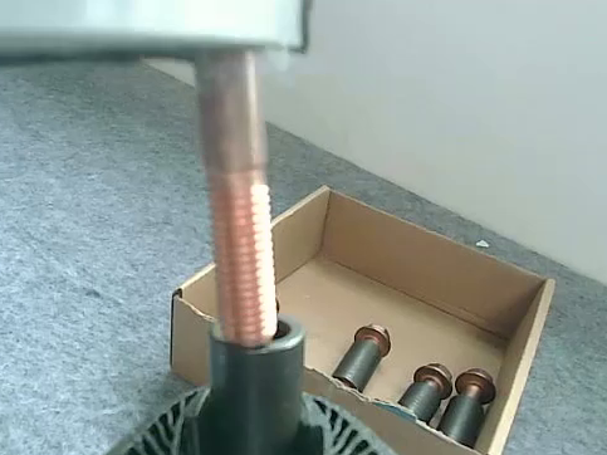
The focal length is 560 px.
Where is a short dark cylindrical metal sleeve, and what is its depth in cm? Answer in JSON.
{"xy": [257, 382], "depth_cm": 10.0}
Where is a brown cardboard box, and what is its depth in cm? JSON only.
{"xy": [355, 267], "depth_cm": 37.3}
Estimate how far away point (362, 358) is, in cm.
29.2
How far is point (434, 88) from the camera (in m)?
0.460
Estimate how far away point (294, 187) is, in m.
0.475
